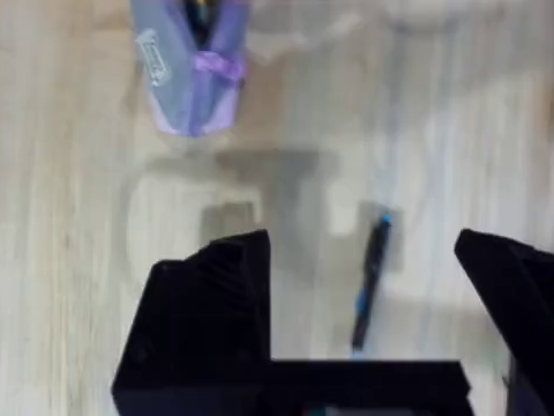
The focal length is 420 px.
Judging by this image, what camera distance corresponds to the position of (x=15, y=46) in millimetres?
389

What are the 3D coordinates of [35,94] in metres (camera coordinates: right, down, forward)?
(-0.227, -0.107, 0.390)

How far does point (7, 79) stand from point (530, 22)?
19.63 inches

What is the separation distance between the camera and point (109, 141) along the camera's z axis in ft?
1.292

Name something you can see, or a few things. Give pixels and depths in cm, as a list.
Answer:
- slim dark pen [371,283]: 40.4 cm

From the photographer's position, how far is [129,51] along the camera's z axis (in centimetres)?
39.3

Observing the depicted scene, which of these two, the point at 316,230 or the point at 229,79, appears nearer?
the point at 229,79

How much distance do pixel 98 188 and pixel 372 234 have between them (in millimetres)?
265

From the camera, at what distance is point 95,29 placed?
0.391 m

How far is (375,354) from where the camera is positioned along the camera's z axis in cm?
41.2

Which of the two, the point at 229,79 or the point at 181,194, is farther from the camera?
the point at 181,194

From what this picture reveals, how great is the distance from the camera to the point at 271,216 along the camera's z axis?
402 millimetres

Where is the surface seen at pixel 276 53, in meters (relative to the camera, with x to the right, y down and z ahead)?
(-0.001, -0.146, 0.399)

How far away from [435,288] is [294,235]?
14.7 cm

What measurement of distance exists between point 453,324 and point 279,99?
275mm

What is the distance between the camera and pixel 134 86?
39.4 cm

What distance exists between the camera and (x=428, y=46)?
40.6cm
